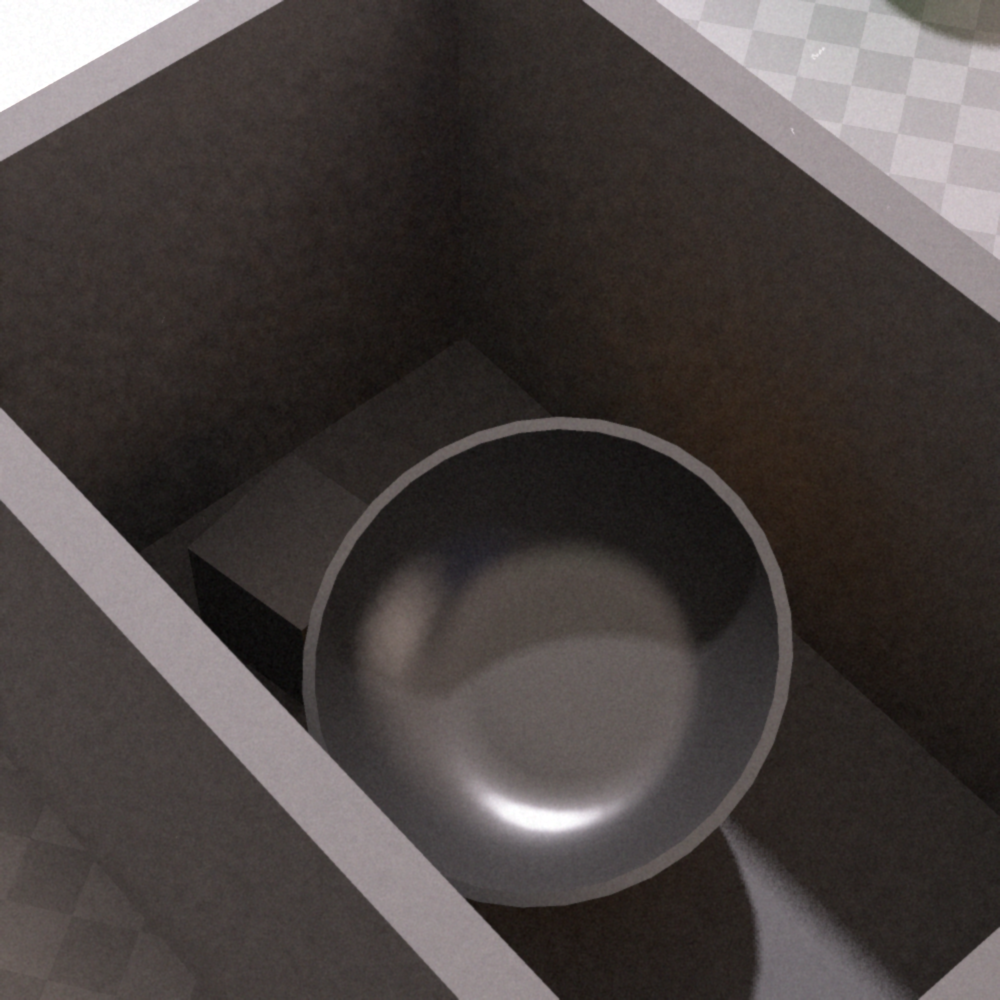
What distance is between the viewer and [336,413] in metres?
0.692

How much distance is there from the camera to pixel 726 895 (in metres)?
0.605

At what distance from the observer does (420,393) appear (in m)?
0.701

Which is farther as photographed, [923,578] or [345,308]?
[345,308]

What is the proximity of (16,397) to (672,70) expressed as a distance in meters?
0.181

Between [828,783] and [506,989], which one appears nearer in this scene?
[506,989]

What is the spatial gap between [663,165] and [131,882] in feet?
0.730

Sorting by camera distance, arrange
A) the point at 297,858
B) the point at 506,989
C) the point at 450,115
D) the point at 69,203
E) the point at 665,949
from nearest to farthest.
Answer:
the point at 506,989
the point at 297,858
the point at 69,203
the point at 665,949
the point at 450,115

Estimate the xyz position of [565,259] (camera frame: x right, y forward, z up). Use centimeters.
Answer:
(1.8, 63.6, 6.5)

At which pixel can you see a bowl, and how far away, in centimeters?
(551, 658), 55.4 centimeters

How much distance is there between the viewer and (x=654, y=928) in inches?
23.59

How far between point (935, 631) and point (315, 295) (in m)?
0.192

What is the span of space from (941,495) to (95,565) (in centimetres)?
20.6

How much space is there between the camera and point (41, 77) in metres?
0.784

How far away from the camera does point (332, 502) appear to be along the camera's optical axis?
628mm

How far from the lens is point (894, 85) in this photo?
30.77 inches

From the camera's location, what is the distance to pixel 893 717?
634 millimetres

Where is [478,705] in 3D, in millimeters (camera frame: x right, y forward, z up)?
(-5, 555, -49)
